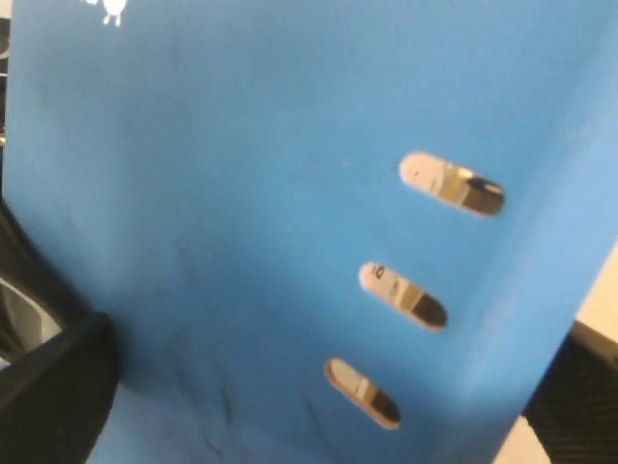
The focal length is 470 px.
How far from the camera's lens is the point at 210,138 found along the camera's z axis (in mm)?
81

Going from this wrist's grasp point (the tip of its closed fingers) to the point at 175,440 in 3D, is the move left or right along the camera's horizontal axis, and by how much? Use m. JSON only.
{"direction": "left", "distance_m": 0.027}

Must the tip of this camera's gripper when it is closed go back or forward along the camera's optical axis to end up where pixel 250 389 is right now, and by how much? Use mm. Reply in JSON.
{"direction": "back", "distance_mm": 35}

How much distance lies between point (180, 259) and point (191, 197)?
0.01 m

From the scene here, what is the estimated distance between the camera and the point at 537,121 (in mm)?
53

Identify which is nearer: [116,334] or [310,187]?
[310,187]

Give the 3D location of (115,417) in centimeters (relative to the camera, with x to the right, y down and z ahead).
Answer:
(-4.1, 4.3, 10.1)

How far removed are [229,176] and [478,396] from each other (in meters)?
0.05

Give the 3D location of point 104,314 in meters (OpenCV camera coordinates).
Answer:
(-0.044, 0.022, 0.103)

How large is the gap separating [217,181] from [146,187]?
19 mm

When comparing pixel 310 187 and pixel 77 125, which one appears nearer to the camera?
pixel 310 187

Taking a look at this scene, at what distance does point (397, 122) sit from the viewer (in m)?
0.06

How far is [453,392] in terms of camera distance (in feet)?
0.21

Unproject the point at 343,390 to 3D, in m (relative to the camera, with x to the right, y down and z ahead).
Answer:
(0.006, 0.028, 0.075)

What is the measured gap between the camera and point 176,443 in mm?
100

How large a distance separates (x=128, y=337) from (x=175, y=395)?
15 mm

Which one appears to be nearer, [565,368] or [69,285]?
[565,368]

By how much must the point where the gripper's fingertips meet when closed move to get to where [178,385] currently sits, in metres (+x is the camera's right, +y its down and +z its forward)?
(-0.025, 0.003, -0.024)

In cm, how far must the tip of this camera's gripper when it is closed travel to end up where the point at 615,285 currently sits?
9.7

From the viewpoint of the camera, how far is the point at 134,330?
10.0cm

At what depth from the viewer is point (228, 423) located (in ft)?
0.30

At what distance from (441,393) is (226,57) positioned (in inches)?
2.34

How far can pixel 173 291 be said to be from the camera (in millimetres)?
93

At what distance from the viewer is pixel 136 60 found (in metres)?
0.09
